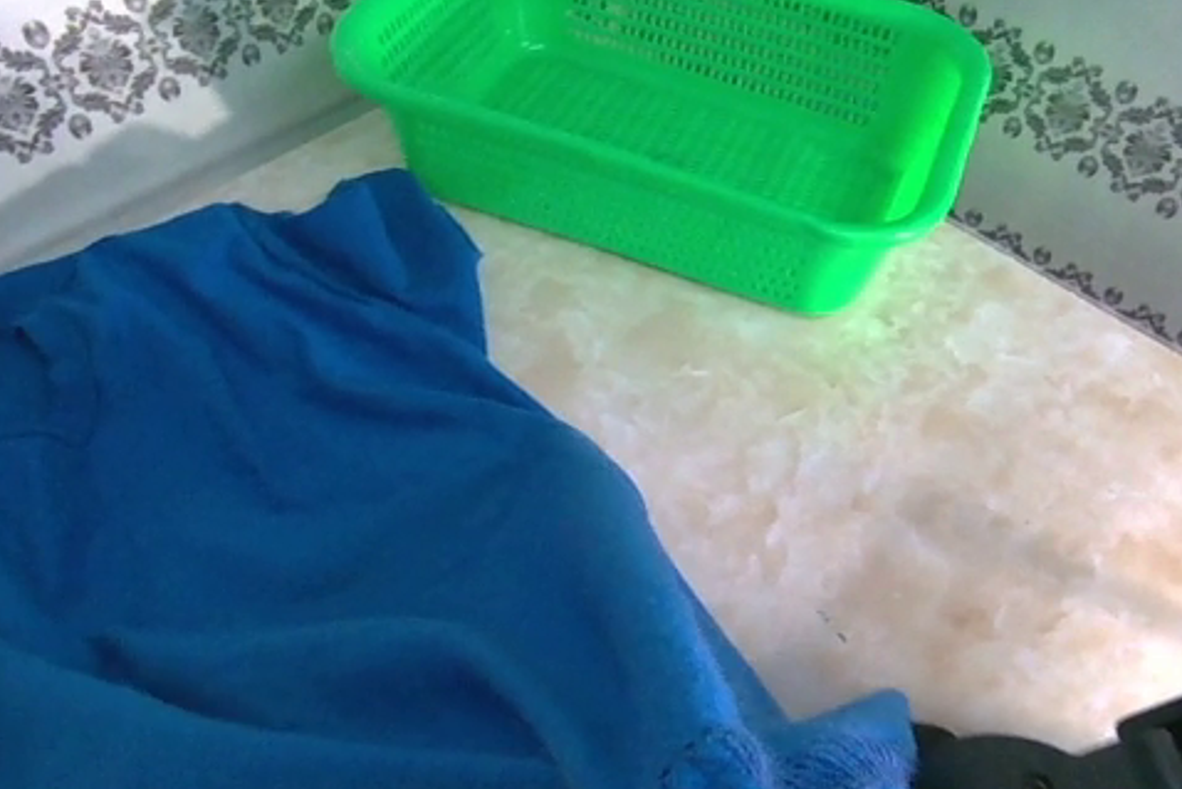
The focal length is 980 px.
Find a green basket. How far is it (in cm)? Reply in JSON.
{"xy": [735, 119], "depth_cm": 71.4}
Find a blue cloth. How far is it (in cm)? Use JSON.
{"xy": [154, 540], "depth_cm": 45.1}
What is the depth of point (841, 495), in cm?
52.9
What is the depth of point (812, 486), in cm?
53.2
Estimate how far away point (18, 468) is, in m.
0.452
